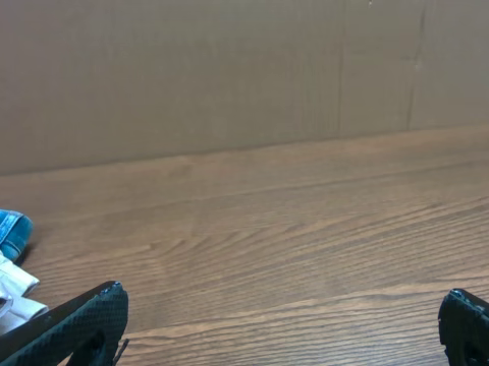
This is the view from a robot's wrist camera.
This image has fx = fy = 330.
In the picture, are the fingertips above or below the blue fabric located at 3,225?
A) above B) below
B)
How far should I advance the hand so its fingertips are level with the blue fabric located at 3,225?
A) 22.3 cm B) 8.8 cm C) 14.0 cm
A)
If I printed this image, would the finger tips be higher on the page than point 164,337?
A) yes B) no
A)
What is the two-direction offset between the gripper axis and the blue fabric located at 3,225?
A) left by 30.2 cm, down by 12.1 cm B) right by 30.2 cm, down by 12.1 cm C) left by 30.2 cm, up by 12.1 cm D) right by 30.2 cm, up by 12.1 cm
A)
